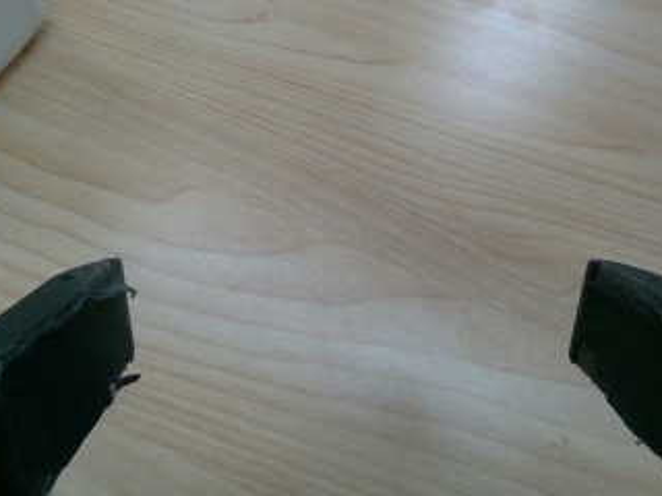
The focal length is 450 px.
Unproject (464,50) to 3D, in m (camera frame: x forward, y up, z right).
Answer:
(0.214, 0.093, 0.063)

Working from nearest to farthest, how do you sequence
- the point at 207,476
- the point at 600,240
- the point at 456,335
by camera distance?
1. the point at 207,476
2. the point at 456,335
3. the point at 600,240

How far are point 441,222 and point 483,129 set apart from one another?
0.168ft

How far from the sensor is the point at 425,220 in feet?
0.574

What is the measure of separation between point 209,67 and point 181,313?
11.2 centimetres

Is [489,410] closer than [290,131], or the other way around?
[489,410]

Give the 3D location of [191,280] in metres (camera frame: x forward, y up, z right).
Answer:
(0.157, -0.011, -0.049)

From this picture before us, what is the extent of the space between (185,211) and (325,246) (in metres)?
0.054

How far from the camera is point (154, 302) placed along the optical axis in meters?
0.152

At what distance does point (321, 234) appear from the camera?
168 millimetres

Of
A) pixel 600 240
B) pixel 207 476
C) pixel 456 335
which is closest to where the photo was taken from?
pixel 207 476

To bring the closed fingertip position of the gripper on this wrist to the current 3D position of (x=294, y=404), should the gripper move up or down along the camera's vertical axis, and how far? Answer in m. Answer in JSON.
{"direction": "down", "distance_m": 0.044}

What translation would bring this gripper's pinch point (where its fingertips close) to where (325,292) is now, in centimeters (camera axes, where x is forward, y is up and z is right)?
(4.7, -0.9, -0.6)

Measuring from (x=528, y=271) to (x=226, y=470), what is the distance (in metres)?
0.125

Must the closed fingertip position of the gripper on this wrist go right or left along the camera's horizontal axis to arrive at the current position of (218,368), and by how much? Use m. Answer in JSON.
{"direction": "left", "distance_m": 0.041}

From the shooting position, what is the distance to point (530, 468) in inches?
5.62

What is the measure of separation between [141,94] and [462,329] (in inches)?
6.29

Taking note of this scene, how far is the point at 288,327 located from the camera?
0.153 meters

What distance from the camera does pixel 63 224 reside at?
16.0cm

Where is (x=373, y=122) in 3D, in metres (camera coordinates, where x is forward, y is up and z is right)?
(0.192, 0.053, 0.018)

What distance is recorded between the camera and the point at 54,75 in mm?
187

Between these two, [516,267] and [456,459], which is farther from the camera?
[516,267]

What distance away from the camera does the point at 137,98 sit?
0.186 metres

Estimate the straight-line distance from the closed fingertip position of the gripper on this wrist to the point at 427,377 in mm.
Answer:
60

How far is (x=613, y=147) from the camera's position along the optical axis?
0.198m

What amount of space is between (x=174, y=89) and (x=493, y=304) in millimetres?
155

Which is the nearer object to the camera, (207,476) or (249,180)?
(207,476)
